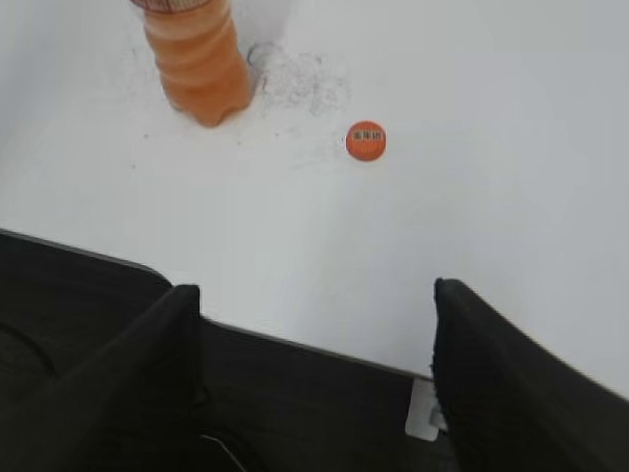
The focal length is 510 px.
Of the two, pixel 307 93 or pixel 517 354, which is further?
pixel 307 93

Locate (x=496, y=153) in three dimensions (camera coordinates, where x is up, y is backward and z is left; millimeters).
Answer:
(61, -372, -134)

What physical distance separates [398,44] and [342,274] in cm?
20.3

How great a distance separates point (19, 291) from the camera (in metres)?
1.085

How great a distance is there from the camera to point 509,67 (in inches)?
15.82

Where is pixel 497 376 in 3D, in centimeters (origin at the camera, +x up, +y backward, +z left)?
(-2.3, -8.4, -3.0)

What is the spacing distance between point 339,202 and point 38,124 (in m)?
0.228

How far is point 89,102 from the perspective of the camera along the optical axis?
0.387m

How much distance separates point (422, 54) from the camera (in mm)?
407

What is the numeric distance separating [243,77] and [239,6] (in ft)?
0.332

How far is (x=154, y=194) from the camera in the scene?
1.175ft

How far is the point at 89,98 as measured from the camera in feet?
1.274

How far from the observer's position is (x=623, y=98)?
0.389m

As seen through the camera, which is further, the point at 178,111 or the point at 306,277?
the point at 178,111

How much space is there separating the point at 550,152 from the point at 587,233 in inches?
2.58

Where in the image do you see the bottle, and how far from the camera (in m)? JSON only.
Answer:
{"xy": [201, 66], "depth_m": 0.321}

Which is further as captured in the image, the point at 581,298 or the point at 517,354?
the point at 581,298

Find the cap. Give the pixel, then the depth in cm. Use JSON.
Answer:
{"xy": [367, 141], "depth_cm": 36.1}

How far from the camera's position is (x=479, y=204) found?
356 millimetres
